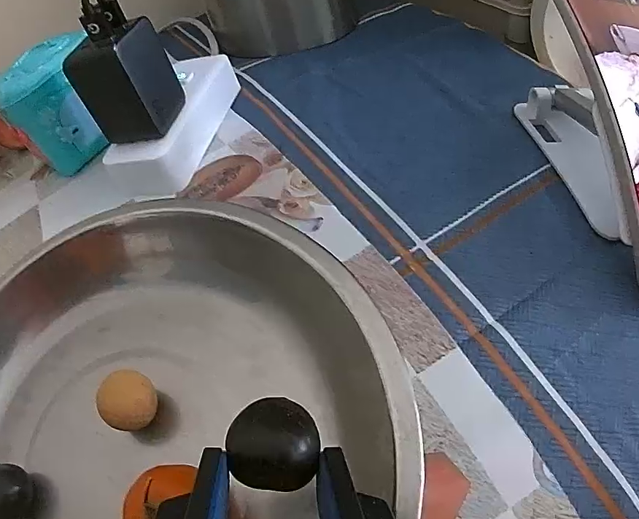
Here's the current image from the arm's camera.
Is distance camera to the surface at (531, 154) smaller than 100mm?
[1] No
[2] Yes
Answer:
1
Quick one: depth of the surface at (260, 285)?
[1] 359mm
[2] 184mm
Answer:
2
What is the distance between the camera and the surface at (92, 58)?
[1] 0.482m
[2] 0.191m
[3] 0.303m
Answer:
2
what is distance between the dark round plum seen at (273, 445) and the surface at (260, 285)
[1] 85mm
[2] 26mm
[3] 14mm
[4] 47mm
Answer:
1
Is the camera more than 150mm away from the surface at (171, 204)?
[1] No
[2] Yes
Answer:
2
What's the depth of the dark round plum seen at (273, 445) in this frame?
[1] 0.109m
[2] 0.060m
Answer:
1
